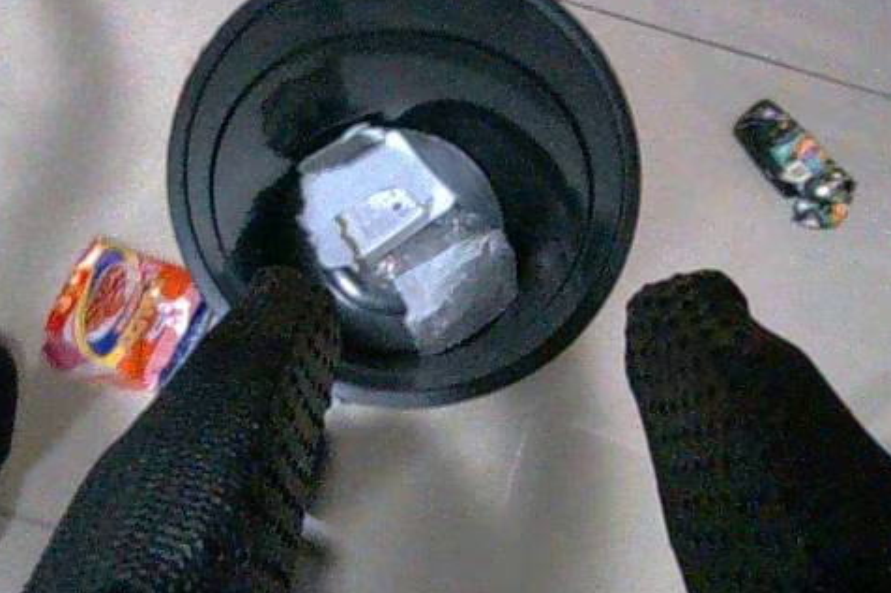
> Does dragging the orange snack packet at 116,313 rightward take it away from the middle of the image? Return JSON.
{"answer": "no"}
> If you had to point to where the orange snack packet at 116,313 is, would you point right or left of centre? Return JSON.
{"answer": "left"}
